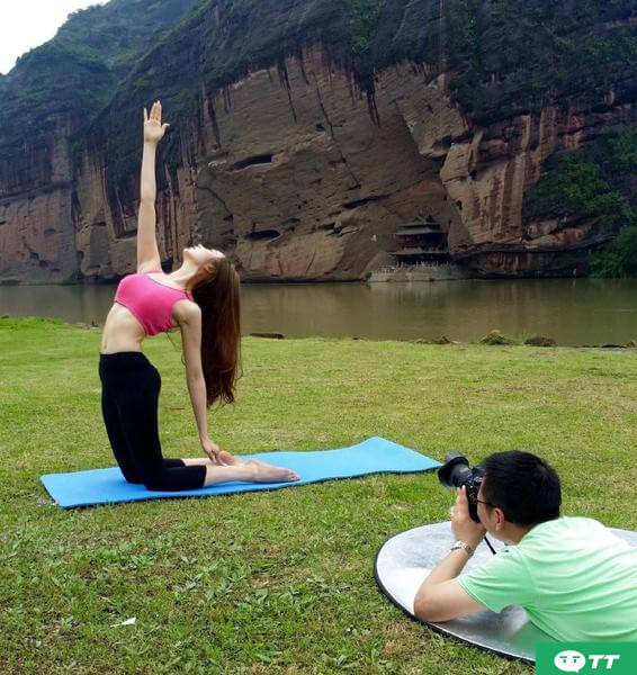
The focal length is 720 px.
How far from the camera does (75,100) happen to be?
3031 inches

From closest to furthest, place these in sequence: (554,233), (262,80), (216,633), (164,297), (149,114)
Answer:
(216,633), (164,297), (149,114), (554,233), (262,80)

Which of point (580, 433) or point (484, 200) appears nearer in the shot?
point (580, 433)

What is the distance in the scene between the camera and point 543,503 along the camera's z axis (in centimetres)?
231

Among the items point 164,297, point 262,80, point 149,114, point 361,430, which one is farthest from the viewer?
point 262,80

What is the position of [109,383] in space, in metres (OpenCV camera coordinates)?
(-1.12, 0.24, 3.86)

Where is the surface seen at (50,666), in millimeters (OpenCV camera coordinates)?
(-853, 1046, 2295)

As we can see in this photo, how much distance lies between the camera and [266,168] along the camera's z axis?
52938 millimetres

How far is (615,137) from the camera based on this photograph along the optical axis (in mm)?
40844

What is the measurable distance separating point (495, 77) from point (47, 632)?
4445 centimetres

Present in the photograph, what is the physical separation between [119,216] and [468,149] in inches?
1394

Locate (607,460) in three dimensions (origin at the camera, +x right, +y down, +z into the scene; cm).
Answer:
(194, 83, 485)

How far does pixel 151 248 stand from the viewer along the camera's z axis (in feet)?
13.9

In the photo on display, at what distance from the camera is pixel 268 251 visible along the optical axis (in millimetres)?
54219

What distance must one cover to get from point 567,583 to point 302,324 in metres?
21.2

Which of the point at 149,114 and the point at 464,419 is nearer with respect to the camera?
the point at 149,114

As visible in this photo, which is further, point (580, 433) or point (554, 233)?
point (554, 233)

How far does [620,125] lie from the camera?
4094 cm

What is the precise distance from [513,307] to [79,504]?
74.3 ft

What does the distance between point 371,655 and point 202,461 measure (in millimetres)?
2082

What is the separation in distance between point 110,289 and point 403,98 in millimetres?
30522

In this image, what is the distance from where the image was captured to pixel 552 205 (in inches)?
1597

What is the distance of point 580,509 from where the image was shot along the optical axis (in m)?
3.85
